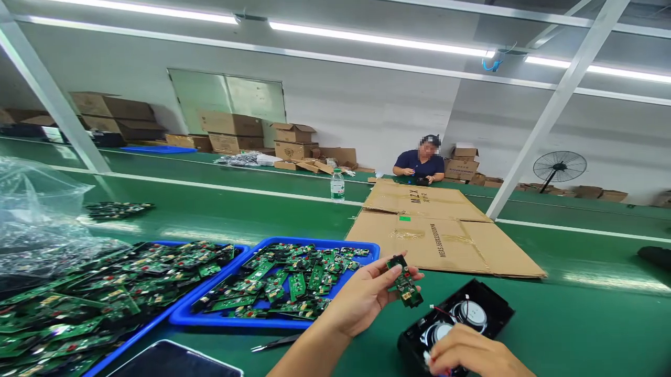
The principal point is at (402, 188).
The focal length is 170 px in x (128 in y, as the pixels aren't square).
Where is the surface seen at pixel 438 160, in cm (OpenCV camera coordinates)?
(37.1, -38.2, 173.7)

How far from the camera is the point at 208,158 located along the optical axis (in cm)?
139.6

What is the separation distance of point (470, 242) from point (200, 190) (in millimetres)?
1315

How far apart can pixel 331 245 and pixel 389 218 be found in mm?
284

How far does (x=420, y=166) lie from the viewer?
5.302 feet

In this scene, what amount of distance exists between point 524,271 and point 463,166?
3172mm

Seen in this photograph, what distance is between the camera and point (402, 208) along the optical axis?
0.842 m

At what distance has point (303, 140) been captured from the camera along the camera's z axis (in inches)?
129.57

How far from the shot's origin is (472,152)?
339.7 cm

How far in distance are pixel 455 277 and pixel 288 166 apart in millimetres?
1543

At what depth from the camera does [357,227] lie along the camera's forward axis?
650 millimetres

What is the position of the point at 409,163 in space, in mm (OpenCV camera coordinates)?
(60, -317, 1602)

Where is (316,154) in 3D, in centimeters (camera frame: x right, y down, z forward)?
(-176.9, -91.4, 340.7)

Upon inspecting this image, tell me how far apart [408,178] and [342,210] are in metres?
0.735

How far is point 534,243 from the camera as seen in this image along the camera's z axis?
0.737 metres

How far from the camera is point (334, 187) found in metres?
0.821

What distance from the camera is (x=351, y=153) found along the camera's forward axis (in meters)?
3.459
